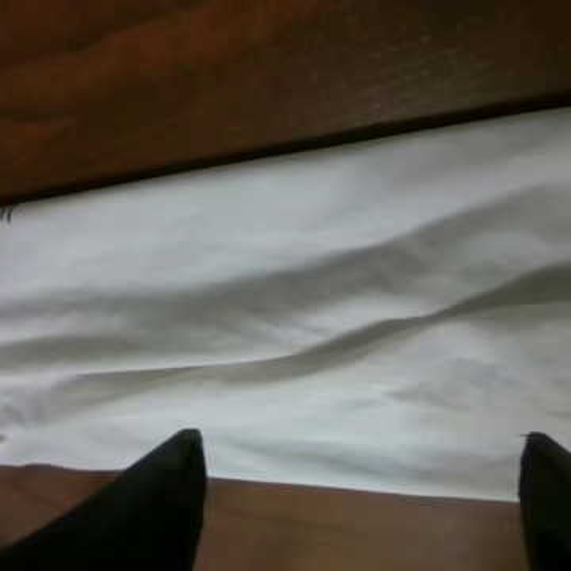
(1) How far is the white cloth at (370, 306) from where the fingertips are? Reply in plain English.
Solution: 98 millimetres.
